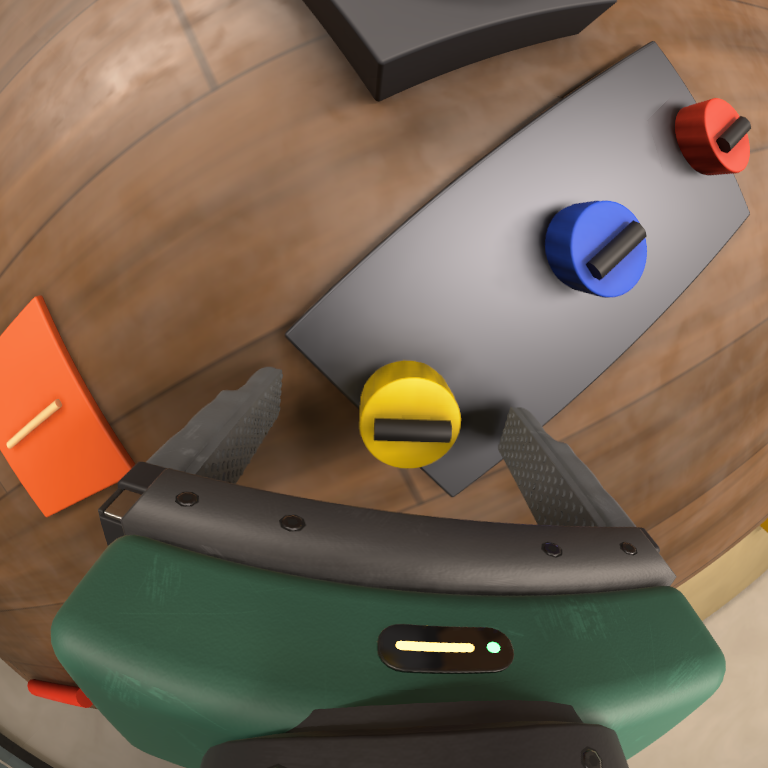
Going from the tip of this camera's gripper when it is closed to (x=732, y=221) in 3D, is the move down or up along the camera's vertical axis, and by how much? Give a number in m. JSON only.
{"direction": "up", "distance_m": 0.117}

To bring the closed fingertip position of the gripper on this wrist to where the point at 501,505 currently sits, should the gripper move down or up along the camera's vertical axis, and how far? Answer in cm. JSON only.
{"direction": "down", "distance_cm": 6.4}

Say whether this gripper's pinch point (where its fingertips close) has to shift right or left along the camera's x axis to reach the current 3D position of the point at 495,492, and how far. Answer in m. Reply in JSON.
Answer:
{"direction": "right", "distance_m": 0.064}

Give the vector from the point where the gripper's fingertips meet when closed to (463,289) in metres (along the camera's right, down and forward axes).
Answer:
(0.032, -0.057, -0.011)

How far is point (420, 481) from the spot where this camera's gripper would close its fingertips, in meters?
0.060

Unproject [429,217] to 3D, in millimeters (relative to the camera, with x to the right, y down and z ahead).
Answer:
(20, -74, 163)

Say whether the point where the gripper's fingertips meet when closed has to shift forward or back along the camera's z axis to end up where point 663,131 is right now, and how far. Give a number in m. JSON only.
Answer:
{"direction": "back", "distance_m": 0.040}

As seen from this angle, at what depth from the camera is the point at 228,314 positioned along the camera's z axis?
18.5 centimetres

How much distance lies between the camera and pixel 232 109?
0.149m

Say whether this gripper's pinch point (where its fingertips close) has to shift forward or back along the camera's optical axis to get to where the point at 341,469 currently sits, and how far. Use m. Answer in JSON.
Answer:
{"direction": "forward", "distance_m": 0.033}

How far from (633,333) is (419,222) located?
0.435 feet

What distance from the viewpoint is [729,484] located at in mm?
250

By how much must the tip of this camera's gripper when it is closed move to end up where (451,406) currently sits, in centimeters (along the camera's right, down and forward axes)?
(2.4, -0.3, -2.1)

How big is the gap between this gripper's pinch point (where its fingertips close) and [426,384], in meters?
0.030

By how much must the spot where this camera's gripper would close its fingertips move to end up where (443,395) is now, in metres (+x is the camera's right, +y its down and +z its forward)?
(0.020, -0.008, -0.023)

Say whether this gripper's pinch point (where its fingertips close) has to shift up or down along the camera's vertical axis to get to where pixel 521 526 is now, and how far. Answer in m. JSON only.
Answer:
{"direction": "down", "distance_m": 0.017}

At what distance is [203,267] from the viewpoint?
0.176 meters

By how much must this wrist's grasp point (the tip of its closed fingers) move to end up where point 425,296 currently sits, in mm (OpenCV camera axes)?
(14, -53, -10)

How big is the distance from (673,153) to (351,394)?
0.749ft

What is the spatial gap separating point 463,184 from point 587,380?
0.121 metres
